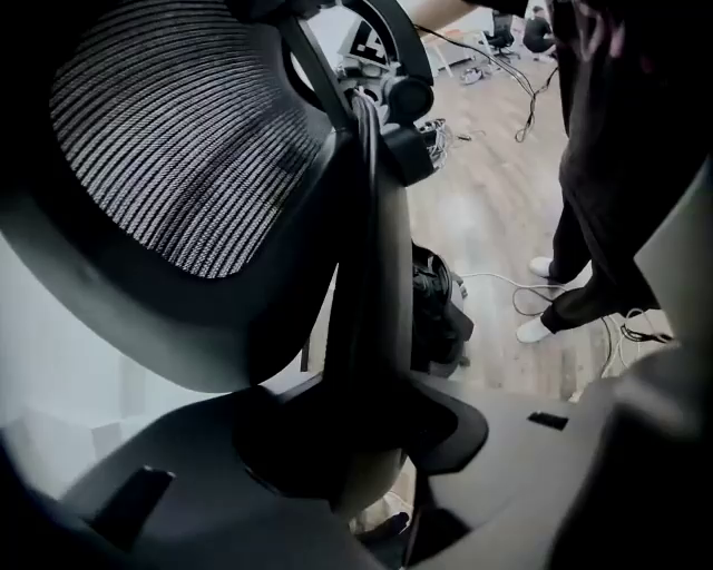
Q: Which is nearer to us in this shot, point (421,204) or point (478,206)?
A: Point (478,206)
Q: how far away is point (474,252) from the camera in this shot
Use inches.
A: 36.6 inches
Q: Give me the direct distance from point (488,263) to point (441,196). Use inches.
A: 26.8 inches
